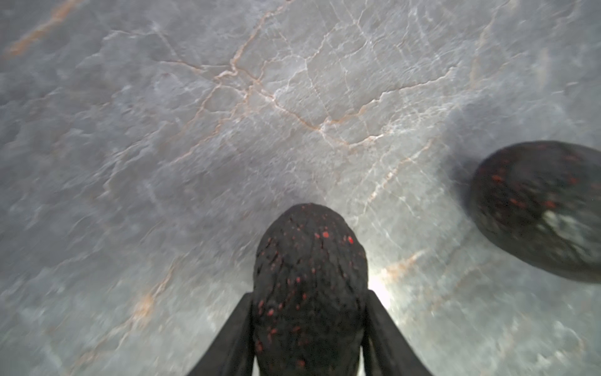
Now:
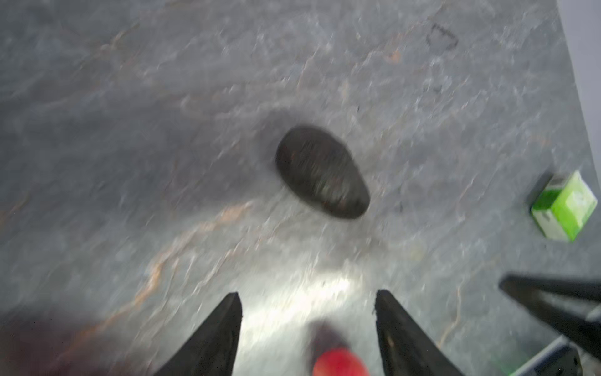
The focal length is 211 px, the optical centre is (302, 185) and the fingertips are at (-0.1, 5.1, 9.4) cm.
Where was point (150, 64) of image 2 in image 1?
[278, 83]
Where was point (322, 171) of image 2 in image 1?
out of view
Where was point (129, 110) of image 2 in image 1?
[261, 151]
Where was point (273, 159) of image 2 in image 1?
[445, 189]
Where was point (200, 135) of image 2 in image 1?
[348, 170]
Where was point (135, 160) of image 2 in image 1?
[275, 214]
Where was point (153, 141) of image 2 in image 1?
[293, 186]
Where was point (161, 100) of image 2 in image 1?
[297, 131]
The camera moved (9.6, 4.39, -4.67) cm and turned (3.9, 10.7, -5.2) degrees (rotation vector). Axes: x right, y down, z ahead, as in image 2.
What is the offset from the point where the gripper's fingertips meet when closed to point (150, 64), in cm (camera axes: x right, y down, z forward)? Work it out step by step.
Match in image 1: (278, 83)
Lens distortion: small
Without the rotation = (278, 83) rotated by (-3.9, -10.7, 5.2) degrees = (247, 93)
Parallax in x = 247 − 150 = 97 px
Pixels from centre = 247 − 302 = -55 px
Depth = (focal length × move right − pixels from centre × move ahead) / parallax = (211 × 9.6 − (-55) × (-4.67)) / 97 = (2025.6 − 256.85) / 97 = 1768.75 / 97 = 18.2 cm
Right of the camera ≈ -13.2 cm
Down from the camera ≈ -9.8 cm
From the fingertips = (right, down, depth) − fingertips = (-13.2, -9.8, 18.2) − (-0.1, 5.1, 9.4) = (-13.1, -14.9, 8.8) cm
Would the fingertips close on that exact spot? no
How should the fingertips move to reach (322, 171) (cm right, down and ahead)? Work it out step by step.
Match in image 1: out of view, so can't triangulate
Estimated depth ≈ 16.0 cm
Right of the camera = (x − centre x) × depth / focal length = (322 − 302) × 16.0 / 211 = 1.5 cm
Down from the camera = (y − centre y) × depth / focal length = (171 − 185) × 16.0 / 211 = -1.1 cm
From the fingertips = (right, down, depth) − fingertips = (1.5, -1.1, 16.0) − (-0.1, 5.1, 9.4) = (1.6, -6.2, 6.6) cm
Would the fingertips close on that exact spot? no
